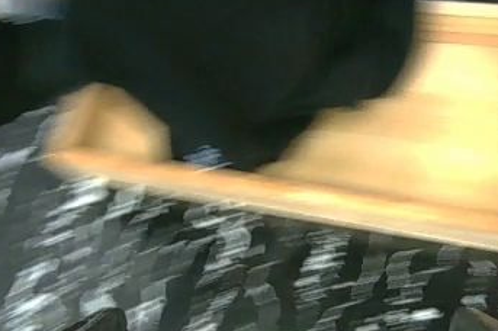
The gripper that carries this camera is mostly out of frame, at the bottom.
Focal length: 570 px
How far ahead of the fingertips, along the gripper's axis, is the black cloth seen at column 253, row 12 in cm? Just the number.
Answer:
25.8
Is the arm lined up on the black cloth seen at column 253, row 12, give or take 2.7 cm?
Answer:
no
